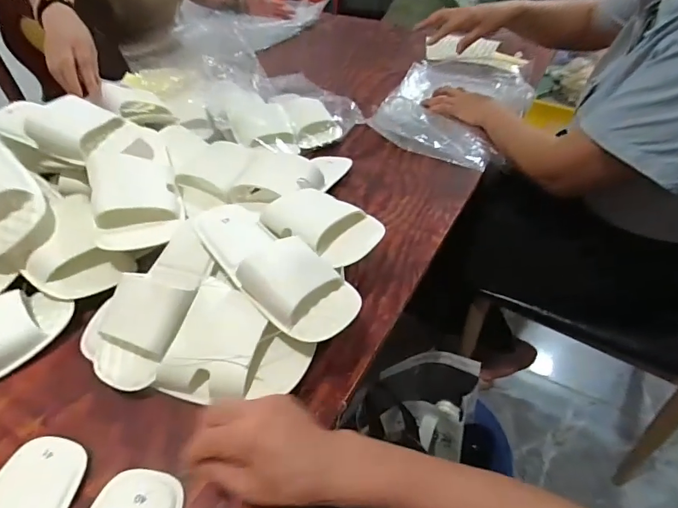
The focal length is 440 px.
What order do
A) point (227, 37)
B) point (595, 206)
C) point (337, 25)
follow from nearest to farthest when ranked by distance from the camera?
point (595, 206)
point (227, 37)
point (337, 25)

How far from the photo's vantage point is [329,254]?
0.524 m

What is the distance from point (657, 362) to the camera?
2.535 feet

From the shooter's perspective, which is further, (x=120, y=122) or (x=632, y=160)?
(x=120, y=122)

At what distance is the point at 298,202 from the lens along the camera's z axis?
561 mm

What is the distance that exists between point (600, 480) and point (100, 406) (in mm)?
1088

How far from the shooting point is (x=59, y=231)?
0.533 metres

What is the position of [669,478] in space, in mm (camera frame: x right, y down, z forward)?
(729, 495, 964)

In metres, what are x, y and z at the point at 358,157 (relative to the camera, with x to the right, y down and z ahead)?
(0.037, -0.178, 0.801)

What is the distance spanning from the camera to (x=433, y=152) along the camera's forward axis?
2.598 ft

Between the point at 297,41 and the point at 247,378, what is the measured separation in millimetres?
1175

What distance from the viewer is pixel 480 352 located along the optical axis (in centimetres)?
107.1

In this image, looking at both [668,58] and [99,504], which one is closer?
[99,504]

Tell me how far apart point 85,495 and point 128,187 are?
1.187 ft

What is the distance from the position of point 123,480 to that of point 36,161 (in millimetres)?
534

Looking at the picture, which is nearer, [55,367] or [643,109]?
[55,367]

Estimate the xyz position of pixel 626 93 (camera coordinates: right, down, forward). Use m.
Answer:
(0.375, -0.209, 0.569)

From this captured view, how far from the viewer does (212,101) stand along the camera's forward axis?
0.877 meters

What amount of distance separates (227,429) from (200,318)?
168mm

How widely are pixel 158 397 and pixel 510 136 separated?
28.51 inches

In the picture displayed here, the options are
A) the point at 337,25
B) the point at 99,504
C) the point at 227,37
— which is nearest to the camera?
the point at 99,504

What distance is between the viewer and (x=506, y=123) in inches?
32.46

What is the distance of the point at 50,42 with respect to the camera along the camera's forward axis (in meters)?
0.724
